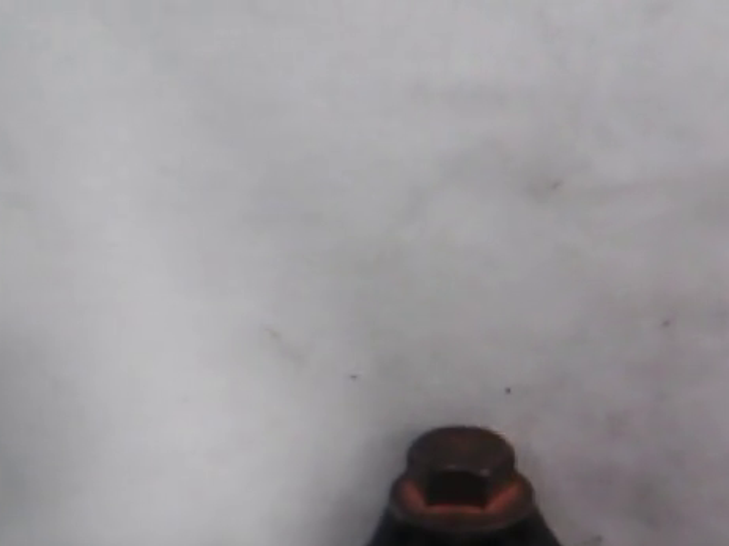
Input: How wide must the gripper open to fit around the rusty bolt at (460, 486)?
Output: The span of the rusty bolt at (460, 486) from edge to edge is 1.9 cm.
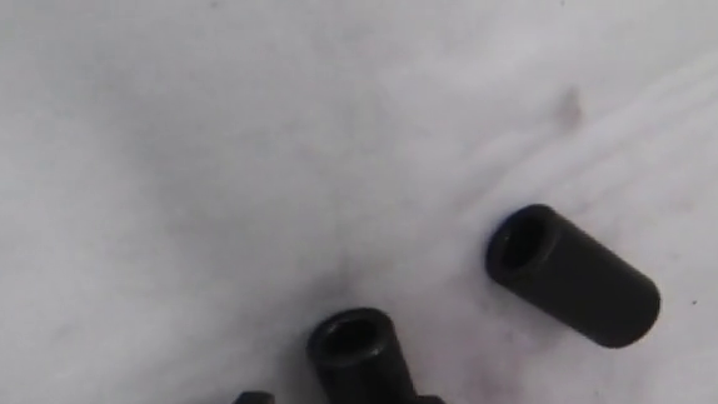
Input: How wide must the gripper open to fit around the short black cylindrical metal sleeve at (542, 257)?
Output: The span of the short black cylindrical metal sleeve at (542, 257) from edge to edge is 1.7 cm.
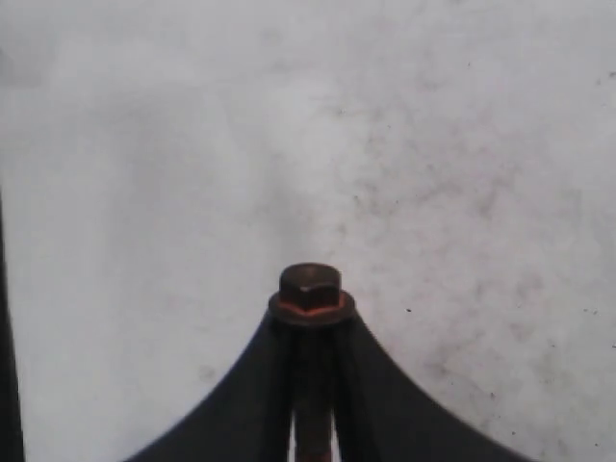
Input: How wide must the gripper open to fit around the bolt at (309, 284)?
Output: The span of the bolt at (309, 284) from edge to edge is 1.4 cm.
